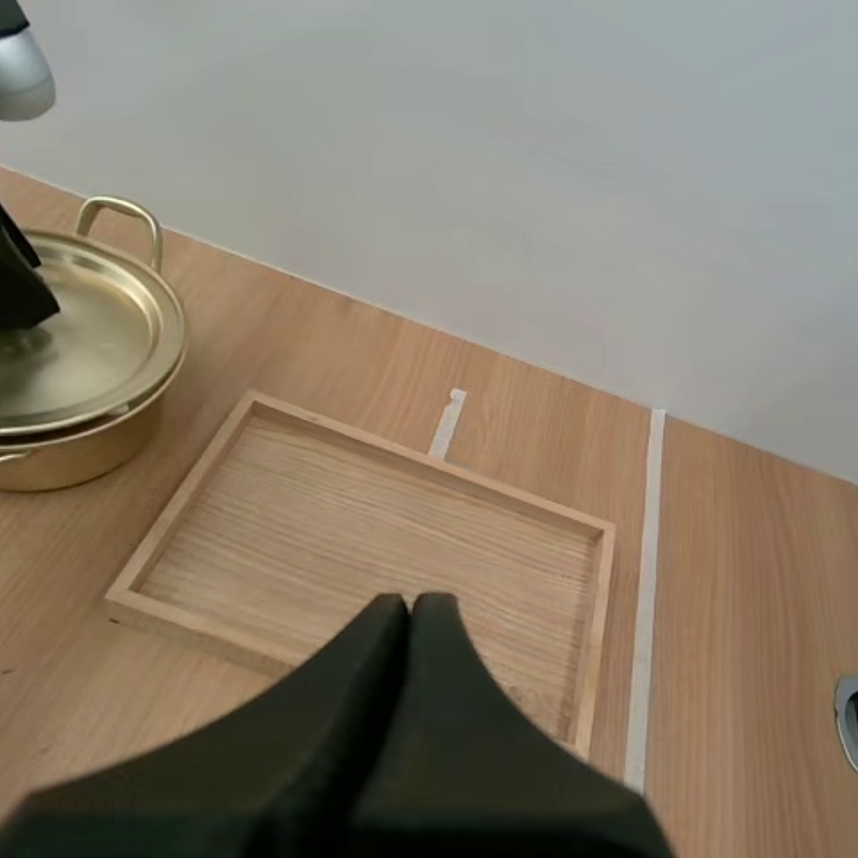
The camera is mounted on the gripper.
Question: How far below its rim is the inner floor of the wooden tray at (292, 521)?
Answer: 1.6 centimetres

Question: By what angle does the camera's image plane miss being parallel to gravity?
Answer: 49°

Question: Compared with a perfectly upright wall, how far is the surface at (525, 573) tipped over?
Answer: 90°

